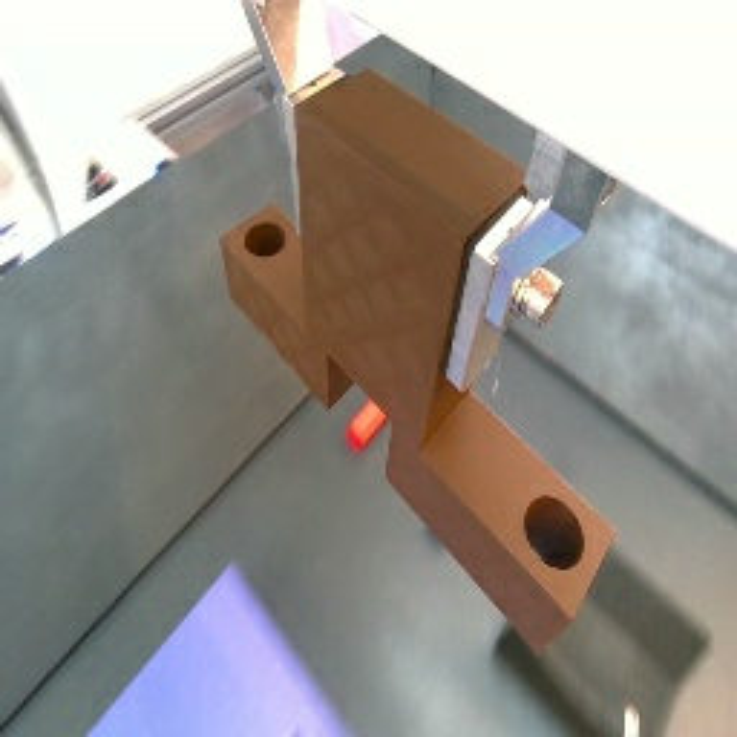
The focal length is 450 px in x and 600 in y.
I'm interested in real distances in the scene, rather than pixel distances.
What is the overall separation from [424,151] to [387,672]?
0.322 meters

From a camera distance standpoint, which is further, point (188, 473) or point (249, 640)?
point (188, 473)

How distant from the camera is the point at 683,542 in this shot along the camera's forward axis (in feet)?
1.329

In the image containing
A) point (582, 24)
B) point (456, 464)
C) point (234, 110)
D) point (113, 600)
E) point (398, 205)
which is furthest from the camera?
point (234, 110)

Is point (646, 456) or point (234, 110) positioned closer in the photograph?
point (646, 456)

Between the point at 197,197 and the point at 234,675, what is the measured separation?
30.1 cm

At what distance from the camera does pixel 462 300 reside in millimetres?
121

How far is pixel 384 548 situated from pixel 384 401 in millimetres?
262

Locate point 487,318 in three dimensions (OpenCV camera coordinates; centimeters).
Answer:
(3.4, -1.1, 12.0)

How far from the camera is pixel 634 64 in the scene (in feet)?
0.198

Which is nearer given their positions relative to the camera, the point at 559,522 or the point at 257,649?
the point at 559,522

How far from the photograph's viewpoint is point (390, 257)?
130mm

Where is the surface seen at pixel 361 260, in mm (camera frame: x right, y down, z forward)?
(0, -26, 140)

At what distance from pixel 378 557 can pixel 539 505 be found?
25.7 centimetres

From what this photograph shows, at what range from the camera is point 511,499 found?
15.8 cm

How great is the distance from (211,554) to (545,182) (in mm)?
383

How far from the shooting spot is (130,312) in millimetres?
379

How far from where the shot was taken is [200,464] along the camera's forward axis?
412 mm

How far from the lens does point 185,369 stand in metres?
0.405

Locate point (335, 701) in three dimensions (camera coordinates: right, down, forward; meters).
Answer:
(-0.019, 0.191, 0.346)

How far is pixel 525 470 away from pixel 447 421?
0.101ft

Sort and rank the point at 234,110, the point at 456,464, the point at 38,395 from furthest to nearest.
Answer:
the point at 234,110 > the point at 38,395 > the point at 456,464

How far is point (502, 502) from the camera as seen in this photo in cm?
15.7
